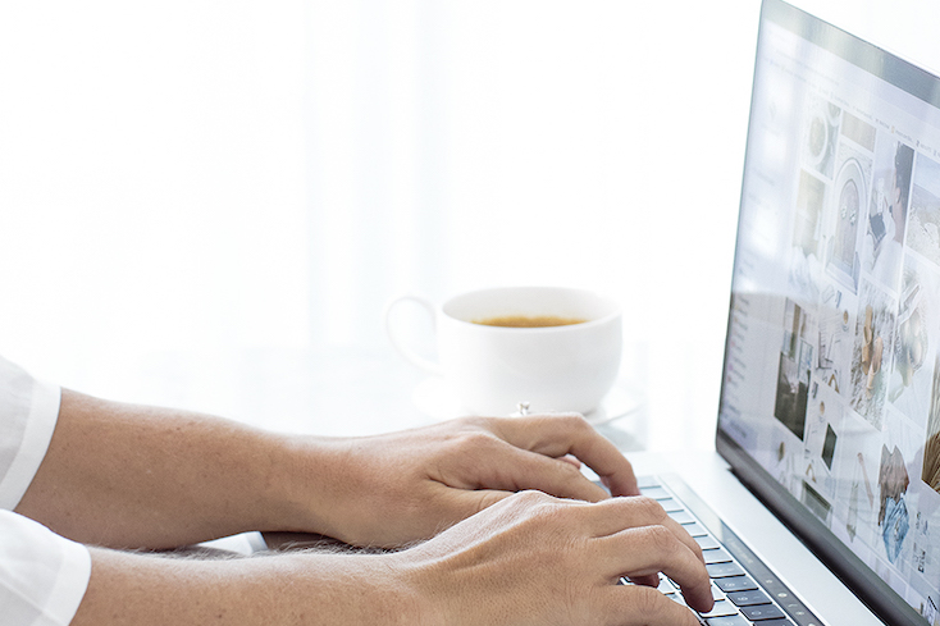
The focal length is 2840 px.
Q: Camera distance of the laptop @ (811, 429) (centimeters)? No need to be exact. Answer in a sentence.
A: It's 130 cm away.
Q: Which of these is closer to the viewer: the white saucer @ (598, 417) or the spot at (935, 615)? Tell me briefly.
A: Should be the spot at (935, 615).
Q: distance camera the white coffee cup @ (521, 351)
(Unit: centimeters) No need to be exact. Answer in a sentence.
A: It's 143 cm away.
Q: What's the z-distance of the laptop keyboard from the camera (centimeters)? No need to be exact. Answer in a sentence.
A: The laptop keyboard sits about 121 cm away.
Q: Please estimate how far the white coffee cup @ (521, 351) lies from the white saucer @ (598, 417). (Unit: centimeters) No need to be exact. Answer in a sentence.
A: That's roughly 6 cm.
Q: Is the spot at (245, 597) more remote from the camera than the spot at (407, 511)? (yes/no)
A: No.
Q: what is distance of the spot at (867, 201) to the camera
(Unit: centimeters) No need to be exact. Answer in a sentence.
A: I'd say 126 cm.
